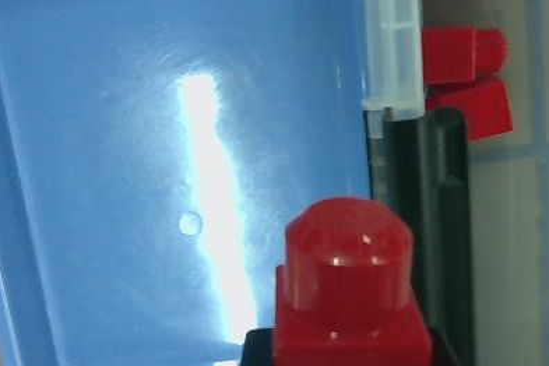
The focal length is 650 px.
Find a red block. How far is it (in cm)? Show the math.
Pixel: (352, 348)
Endpoints: (274, 333), (426, 333)
Apparent size = 426 - 274 = 152 px
Actual size ≈ 3.1 cm
Depth = focal length · actual size / apparent size = 650 · 3.1 / 152 = 13.3 cm
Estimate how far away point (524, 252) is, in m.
0.432
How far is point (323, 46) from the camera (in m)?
0.401
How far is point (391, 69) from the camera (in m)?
0.239
